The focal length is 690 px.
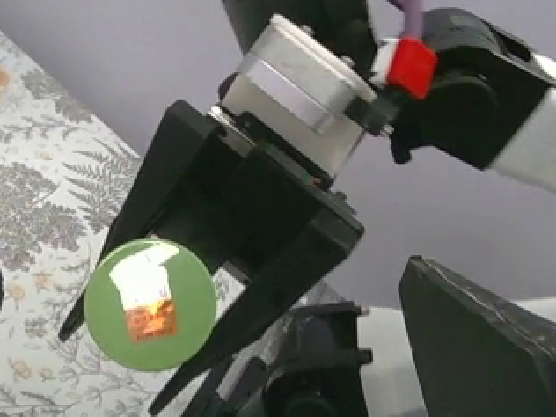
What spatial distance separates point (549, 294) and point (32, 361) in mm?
523

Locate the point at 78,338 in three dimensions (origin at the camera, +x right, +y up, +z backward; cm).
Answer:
(-15.5, -10.1, -52.4)

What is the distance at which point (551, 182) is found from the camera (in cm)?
38.3

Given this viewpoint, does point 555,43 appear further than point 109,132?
No

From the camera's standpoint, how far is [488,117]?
351mm

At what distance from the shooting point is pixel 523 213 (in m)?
0.72

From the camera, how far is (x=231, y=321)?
0.31m

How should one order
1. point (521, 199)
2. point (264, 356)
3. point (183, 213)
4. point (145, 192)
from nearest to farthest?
1. point (145, 192)
2. point (183, 213)
3. point (264, 356)
4. point (521, 199)

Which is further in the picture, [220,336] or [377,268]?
[377,268]

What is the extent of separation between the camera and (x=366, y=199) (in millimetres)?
762

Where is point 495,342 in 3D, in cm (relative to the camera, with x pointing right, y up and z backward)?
(3.2, -2.0, -10.7)

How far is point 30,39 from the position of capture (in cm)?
78.7

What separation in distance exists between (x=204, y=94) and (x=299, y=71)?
516 mm

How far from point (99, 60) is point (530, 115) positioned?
0.55 meters

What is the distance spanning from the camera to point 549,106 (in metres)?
0.35

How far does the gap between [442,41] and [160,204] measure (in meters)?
0.16

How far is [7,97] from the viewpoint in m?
0.67

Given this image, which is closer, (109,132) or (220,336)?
(220,336)

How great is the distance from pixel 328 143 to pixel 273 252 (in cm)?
6.5

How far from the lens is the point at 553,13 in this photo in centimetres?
63.8

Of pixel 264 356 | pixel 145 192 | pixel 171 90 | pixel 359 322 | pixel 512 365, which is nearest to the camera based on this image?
pixel 512 365

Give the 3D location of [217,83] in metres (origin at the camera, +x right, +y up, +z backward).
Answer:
(-0.067, 0.136, -0.748)

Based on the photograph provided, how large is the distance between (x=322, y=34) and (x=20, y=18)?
0.56 meters
